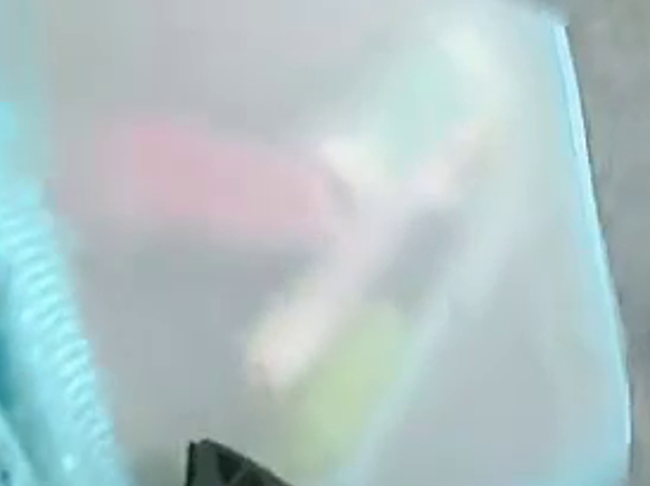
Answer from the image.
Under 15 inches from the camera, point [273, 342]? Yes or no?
yes
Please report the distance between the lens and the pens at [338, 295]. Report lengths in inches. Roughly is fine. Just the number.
9
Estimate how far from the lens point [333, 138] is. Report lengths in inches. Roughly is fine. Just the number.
9
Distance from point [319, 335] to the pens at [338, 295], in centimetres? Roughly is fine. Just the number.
1
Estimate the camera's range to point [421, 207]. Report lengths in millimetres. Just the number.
247
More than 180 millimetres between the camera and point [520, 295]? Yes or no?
yes
